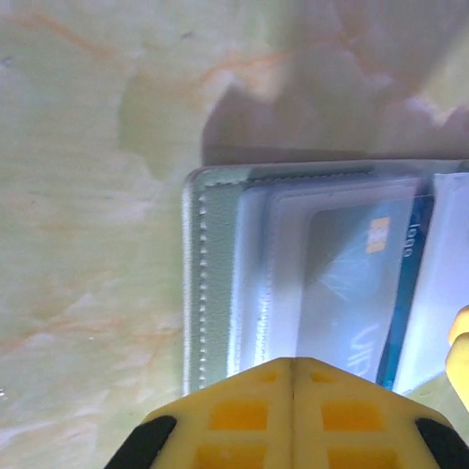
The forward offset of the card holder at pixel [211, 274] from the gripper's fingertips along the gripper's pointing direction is 0.7 cm.
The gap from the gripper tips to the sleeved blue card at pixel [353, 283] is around 3.0 cm.
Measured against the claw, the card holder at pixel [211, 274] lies left.
